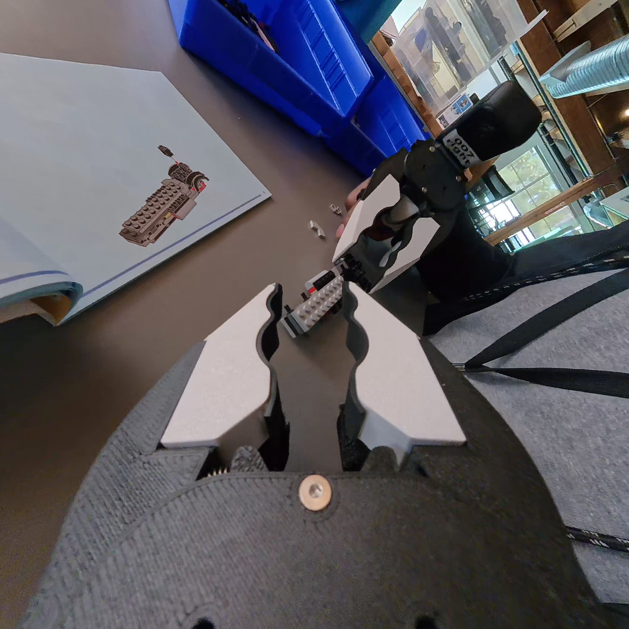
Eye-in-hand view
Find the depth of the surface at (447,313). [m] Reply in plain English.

The surface at (447,313) has a depth from the camera of 0.384m.

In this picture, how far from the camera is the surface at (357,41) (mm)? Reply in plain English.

The z-distance from the camera to the surface at (357,41) is 519mm.

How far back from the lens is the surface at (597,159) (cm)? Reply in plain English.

The surface at (597,159) appears at a camera distance of 478.9cm.

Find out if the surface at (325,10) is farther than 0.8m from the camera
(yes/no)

no

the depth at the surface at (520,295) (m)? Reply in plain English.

The estimated depth of the surface at (520,295) from the camera is 0.299m.

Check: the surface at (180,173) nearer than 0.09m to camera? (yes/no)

no

